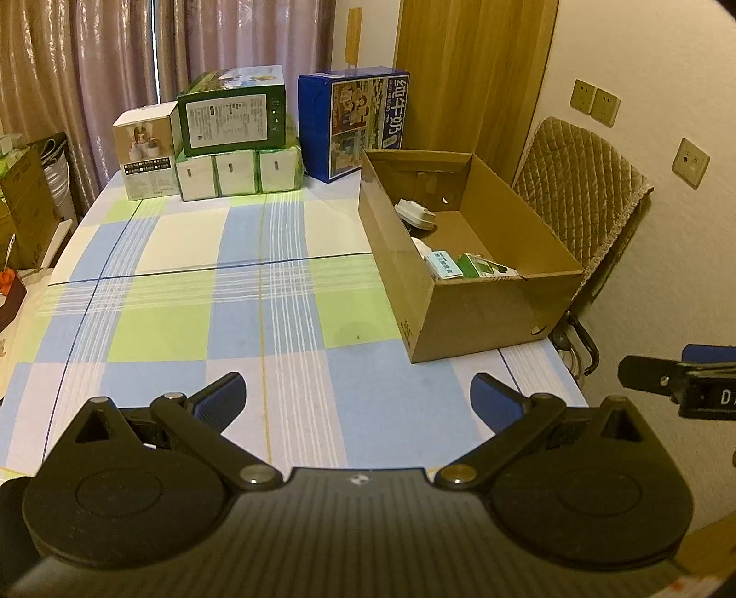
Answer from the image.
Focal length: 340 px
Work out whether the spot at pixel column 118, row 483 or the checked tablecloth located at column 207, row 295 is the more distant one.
Of the spot at pixel column 118, row 483 and the checked tablecloth located at column 207, row 295, the one farther from the camera is the checked tablecloth located at column 207, row 295.

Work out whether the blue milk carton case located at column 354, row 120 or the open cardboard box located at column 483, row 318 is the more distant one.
Of the blue milk carton case located at column 354, row 120 and the open cardboard box located at column 483, row 318, the one farther from the camera is the blue milk carton case.

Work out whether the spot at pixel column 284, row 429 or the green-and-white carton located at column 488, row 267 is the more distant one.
Of the spot at pixel column 284, row 429 and the green-and-white carton located at column 488, row 267, the one farther from the camera is the green-and-white carton located at column 488, row 267.

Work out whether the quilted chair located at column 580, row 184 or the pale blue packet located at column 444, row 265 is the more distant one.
Of the quilted chair located at column 580, row 184 and the pale blue packet located at column 444, row 265, the one farther from the camera is the quilted chair.

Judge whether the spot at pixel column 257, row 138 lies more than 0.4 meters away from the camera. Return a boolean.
True

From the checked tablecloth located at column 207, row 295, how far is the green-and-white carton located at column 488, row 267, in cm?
The checked tablecloth located at column 207, row 295 and the green-and-white carton located at column 488, row 267 are 39.9 centimeters apart.

